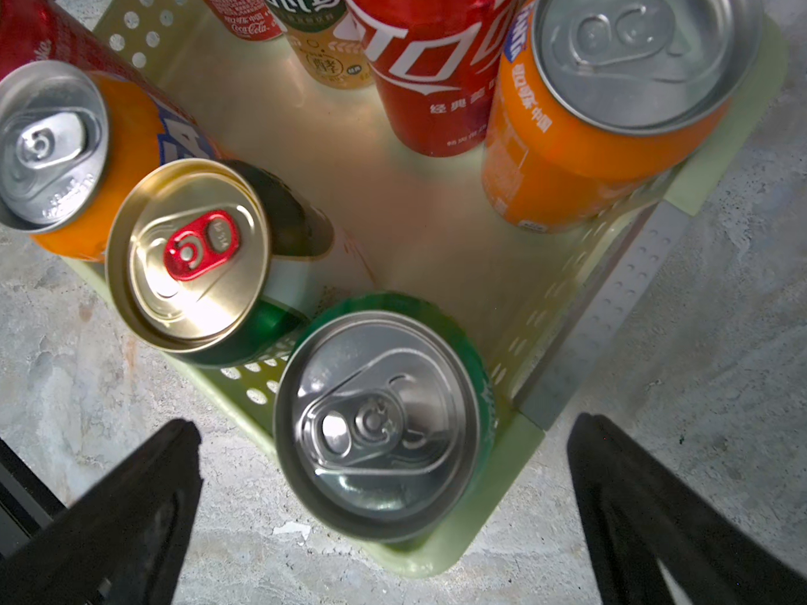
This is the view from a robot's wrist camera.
Q1. Compute the depth of the bright green can seen at (381, 424) in camera coordinates. In centimeters, please. A rough figure will do. Answer in JSON.
A1. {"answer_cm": 10}

Q2. What left-right and up-down translation of the end effector aligns it with the bright green can seen at (381, 424), leaving depth alone (centimeters)? A rough figure will do. Answer in JSON. Use signs: + is left and down.
A2. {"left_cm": 0, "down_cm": -1}

